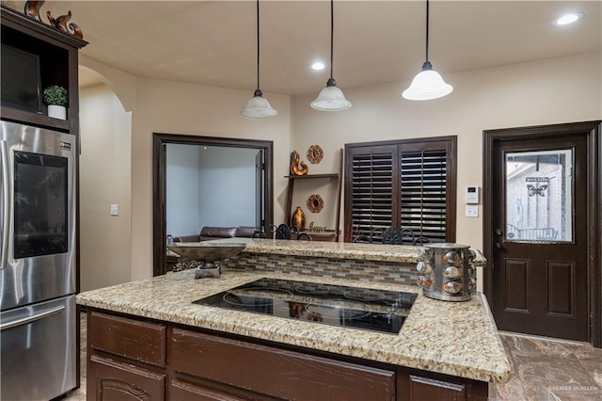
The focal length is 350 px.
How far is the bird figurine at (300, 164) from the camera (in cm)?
441.0
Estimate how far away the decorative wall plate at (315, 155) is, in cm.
441.0
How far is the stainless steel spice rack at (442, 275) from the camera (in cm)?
134.7
